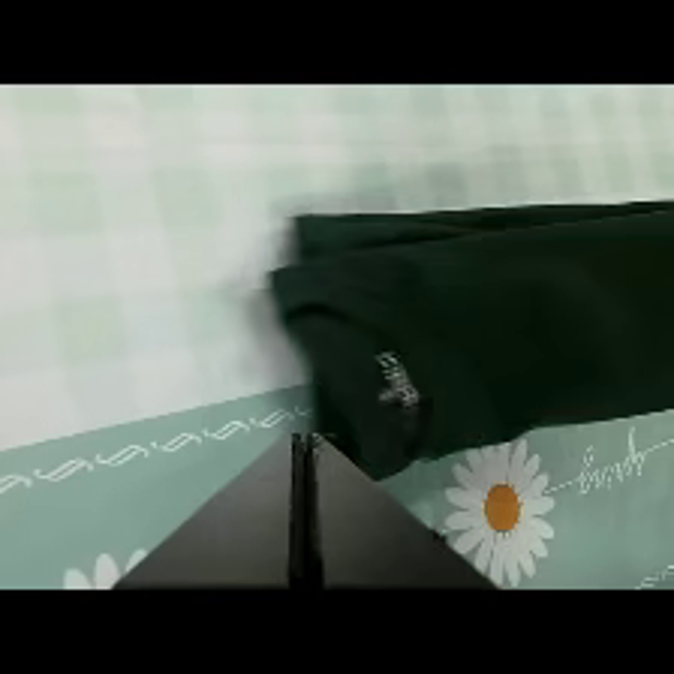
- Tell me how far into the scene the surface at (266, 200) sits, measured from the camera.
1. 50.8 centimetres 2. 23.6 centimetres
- 1
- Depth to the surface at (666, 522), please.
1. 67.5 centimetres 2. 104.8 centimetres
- 1
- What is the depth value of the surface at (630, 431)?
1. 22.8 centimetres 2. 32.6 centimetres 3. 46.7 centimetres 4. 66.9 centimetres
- 4
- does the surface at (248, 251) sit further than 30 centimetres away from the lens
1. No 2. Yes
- 2
